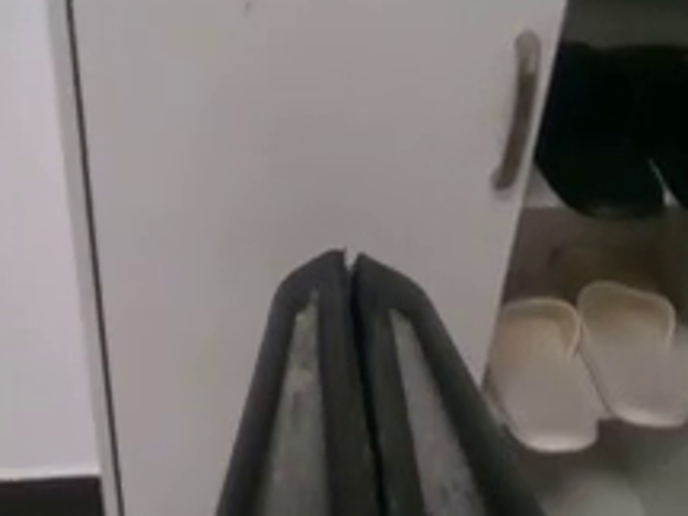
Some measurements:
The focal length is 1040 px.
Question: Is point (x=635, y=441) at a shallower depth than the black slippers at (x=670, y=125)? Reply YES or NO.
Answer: NO

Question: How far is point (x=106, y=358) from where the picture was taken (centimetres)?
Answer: 63.8 cm

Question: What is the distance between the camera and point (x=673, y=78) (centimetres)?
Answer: 83.6 cm

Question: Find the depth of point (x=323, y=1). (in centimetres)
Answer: 53.9 cm

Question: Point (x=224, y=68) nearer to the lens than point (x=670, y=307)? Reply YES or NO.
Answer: YES

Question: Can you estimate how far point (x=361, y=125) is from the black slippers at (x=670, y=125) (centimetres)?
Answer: 32.0 cm

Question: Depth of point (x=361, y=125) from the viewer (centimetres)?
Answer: 58.8 cm

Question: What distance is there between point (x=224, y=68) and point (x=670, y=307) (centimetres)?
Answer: 55.8 cm

